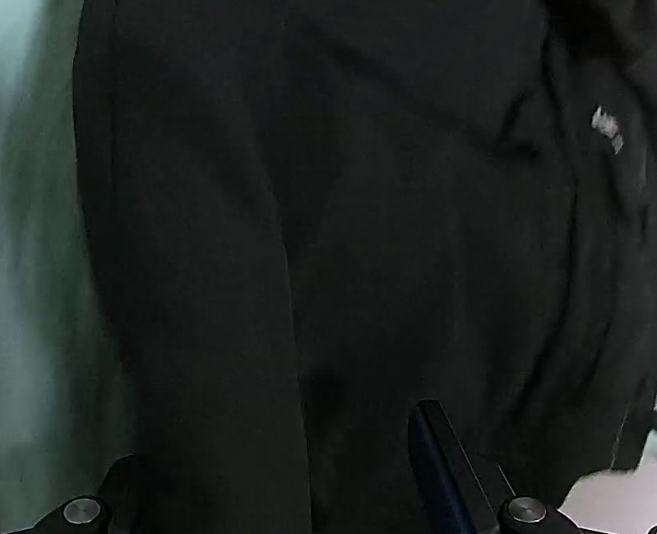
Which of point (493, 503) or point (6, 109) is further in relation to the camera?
point (6, 109)

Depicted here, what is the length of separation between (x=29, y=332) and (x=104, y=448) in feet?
0.134

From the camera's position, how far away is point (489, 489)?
0.270 ft

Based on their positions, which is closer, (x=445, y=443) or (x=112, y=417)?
(x=445, y=443)

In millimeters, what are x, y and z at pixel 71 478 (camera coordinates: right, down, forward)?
(-72, 60, 122)

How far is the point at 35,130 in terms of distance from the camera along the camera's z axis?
4.47 inches

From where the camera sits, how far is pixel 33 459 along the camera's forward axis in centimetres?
11.5

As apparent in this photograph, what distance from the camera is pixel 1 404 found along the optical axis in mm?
109

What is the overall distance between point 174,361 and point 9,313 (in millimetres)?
55

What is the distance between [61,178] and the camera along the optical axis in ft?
0.393

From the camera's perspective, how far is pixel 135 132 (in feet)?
0.310

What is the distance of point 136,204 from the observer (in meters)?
0.094

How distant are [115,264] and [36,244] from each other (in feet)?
0.126

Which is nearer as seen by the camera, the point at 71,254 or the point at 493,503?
the point at 493,503

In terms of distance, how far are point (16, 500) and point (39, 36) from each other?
4.99 inches

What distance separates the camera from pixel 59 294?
0.397 feet

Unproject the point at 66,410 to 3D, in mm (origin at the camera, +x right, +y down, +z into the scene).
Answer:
(-72, 39, 122)
